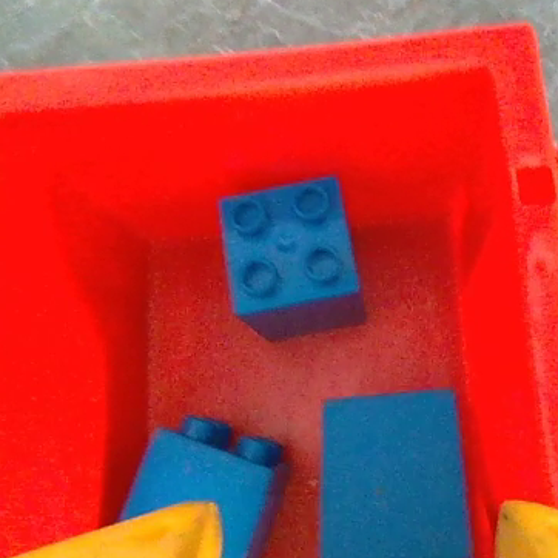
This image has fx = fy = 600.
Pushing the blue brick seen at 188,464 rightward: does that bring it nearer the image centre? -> yes
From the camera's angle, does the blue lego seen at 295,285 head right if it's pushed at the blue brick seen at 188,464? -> no
